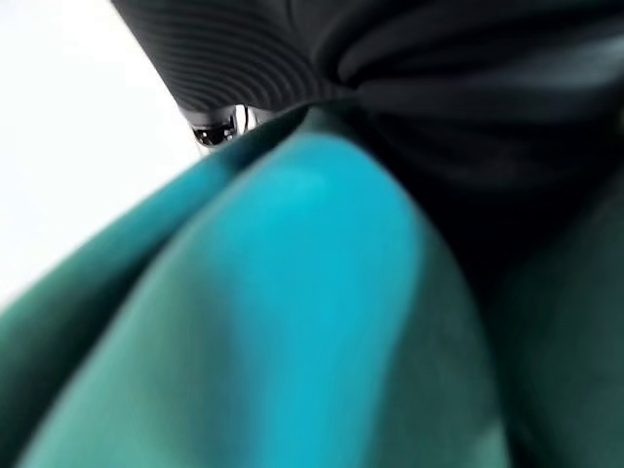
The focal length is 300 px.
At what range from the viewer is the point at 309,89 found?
0.282 feet

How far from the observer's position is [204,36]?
0.076m

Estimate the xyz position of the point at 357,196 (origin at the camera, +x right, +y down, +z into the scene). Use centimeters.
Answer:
(0.8, -1.2, 6.7)

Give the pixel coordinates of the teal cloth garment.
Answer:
(292,321)

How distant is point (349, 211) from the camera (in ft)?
0.214

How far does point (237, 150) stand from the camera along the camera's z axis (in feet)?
0.270

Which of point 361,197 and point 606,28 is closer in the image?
point 606,28

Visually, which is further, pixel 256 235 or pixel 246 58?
pixel 246 58

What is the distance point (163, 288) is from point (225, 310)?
1.3 centimetres

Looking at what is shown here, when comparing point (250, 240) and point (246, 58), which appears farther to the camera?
point (246, 58)

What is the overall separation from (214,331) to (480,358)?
0.053 metres

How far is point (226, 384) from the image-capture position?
1.98 inches

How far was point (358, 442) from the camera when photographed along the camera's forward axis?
0.166ft

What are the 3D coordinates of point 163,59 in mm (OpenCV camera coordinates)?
(-43, -53, 85)

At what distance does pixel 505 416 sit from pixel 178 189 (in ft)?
0.285

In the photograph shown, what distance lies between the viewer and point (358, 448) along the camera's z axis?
5.0 cm

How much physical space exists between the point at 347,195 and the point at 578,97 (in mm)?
42

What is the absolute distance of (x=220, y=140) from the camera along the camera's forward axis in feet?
0.461
